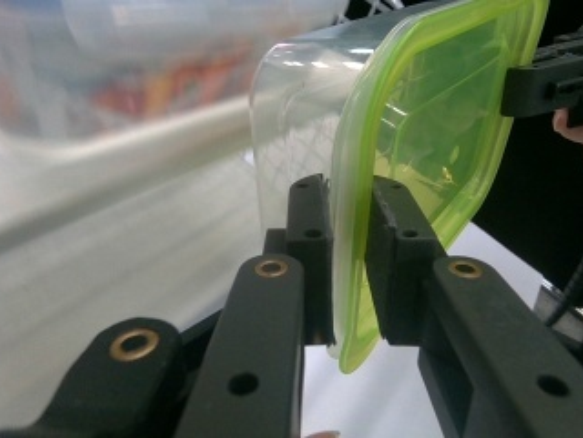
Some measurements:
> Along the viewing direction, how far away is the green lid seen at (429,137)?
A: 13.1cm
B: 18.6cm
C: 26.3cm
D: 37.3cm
B
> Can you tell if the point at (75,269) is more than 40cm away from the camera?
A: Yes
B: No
B
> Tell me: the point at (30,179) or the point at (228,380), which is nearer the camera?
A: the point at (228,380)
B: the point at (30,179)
A
